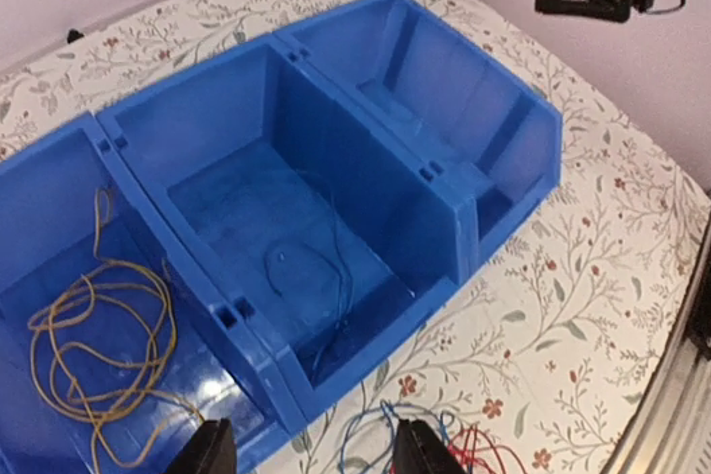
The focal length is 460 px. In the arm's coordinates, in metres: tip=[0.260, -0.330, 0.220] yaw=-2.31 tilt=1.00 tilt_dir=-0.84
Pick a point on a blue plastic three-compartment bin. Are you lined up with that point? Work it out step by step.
Blue plastic three-compartment bin: pixel (319, 179)
Going straight down, the gripper lands at: (269, 452)
Offset right in the picture ≈ 0.036 m
Offset up in the picture ≈ 0.217 m
Picture right, in the arm's axes = (cos(yaw), sin(yaw)) = (cos(-2.31), sin(-2.31)) = (-0.674, -0.739)
Picture up, in the arm's axes = (-sin(yaw), cos(yaw)) = (0.739, -0.674)
Move = offset right × picture right + offset up × picture up = 0.036 × (-0.674, -0.739) + 0.217 × (0.739, -0.674) = (0.136, -0.173) m
New position = tip + move = (0.260, -0.330) + (0.136, -0.173) = (0.396, -0.503) m
Length of the move = √(0.136² + (-0.173)²) = 0.220 m
Lined up (within 0.02 m)? 0.220 ≥ 0.02, so no
